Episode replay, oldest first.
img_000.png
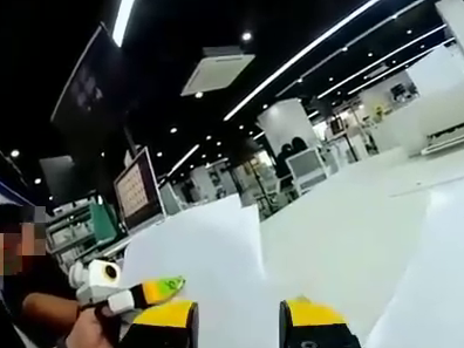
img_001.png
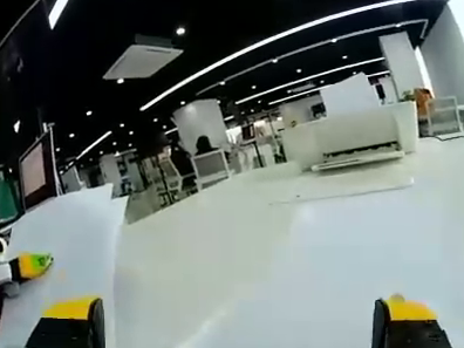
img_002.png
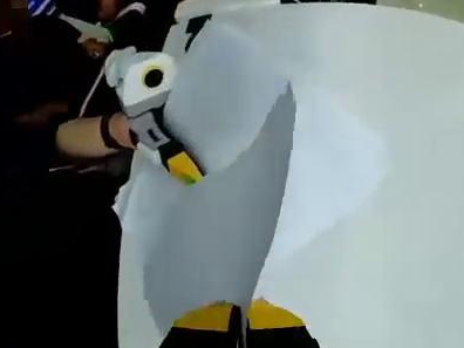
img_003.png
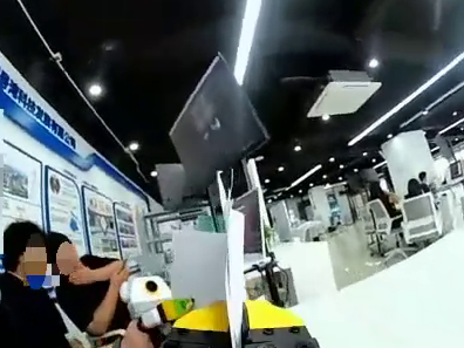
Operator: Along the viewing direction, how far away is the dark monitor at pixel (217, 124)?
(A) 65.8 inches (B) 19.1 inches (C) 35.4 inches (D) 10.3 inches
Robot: C
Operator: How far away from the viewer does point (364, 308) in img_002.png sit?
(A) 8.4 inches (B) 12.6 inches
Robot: A
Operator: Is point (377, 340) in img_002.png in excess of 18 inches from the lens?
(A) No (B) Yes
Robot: A
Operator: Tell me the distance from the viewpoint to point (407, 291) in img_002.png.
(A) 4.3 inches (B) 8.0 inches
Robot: B
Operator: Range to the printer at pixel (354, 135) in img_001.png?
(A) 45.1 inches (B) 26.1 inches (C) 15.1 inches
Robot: B
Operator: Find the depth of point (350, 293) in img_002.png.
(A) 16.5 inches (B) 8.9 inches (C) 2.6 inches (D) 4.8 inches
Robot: B
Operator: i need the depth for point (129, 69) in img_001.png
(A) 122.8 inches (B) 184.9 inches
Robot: A
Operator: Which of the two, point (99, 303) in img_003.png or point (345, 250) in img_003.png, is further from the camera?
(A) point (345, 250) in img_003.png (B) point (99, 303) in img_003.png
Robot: A
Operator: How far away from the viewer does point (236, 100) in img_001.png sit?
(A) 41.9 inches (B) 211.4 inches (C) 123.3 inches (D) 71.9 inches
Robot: B
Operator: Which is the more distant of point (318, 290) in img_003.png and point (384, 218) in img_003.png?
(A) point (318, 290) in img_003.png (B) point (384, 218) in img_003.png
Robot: B
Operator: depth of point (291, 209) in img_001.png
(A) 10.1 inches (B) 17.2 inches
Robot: B
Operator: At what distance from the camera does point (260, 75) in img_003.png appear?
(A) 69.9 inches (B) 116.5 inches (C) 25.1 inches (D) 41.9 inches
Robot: B
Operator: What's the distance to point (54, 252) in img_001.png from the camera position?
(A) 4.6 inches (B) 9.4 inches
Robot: B
